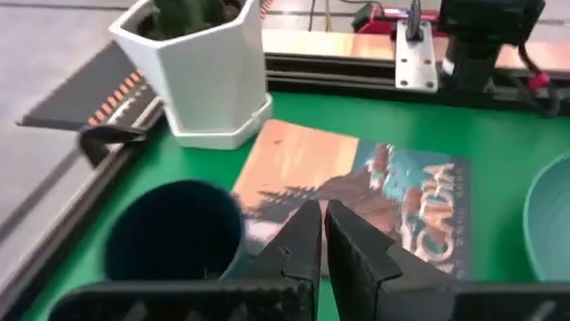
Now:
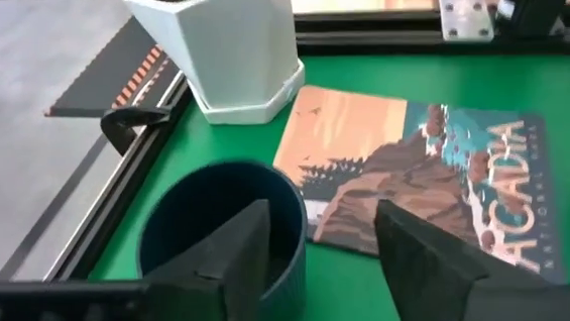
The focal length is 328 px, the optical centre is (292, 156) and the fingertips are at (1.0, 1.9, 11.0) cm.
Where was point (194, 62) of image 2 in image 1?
[171, 90]
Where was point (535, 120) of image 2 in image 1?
[463, 163]
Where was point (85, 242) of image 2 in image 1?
[46, 253]
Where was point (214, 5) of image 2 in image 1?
[193, 45]
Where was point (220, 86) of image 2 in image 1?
[193, 113]
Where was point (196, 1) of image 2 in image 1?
[177, 40]
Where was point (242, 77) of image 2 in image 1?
[214, 107]
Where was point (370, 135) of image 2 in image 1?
[324, 167]
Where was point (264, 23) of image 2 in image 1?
[237, 63]
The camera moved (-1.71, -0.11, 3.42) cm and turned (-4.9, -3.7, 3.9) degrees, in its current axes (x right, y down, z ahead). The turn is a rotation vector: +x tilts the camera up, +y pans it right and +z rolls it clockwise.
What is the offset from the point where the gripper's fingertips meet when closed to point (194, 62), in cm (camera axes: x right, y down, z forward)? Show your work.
Same point in image 1: (171, 90)
Lens distortion: small
With the camera's turn undone = (171, 90) rotated by (4.9, 3.7, -3.9) degrees = (187, 70)
Disparity in y = 70 - 62 = 8 px, too small to triangulate
Depth by eye ≈ 27.6 cm
Right of the camera = (x - centre x) · depth / focal length = (194 - 292) · 27.6 / 328 = -8.2 cm
Down from the camera = (y - centre y) · depth / focal length = (62 - 156) · 27.6 / 328 = -7.9 cm
From the fingertips = (right, down, depth) - fingertips = (-8.2, -7.9, 27.6) - (1.0, 1.9, 11.0) = (-9.2, -9.8, 16.6) cm
Would closing now pinch that exact spot? no
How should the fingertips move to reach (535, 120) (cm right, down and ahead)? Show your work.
Same point in image 1: (463, 163)
Lens distortion: small
With the camera's turn undone = (463, 163) rotated by (4.9, 3.7, -3.9) degrees = (491, 122)
Disparity in x = 491 - 535 = -44 px
Pixels from centre = 491 - 292 = 199 px
Depth = (focal length · move right - pixels from centre · move ahead) / disparity = (328 · (-1.71) - 199 · 3.42) / (-44) = (-560.88 - 680.58) / (-44) = -1241.46 / (-44) = 28.2 cm
Right of the camera ≈ 21.2 cm
Down from the camera ≈ -3.1 cm
From the fingertips = (right, down, depth) - fingertips = (21.2, -3.1, 28.2) - (1.0, 1.9, 11.0) = (20.2, -5.0, 17.2) cm
Would closing now pinch that exact spot? no
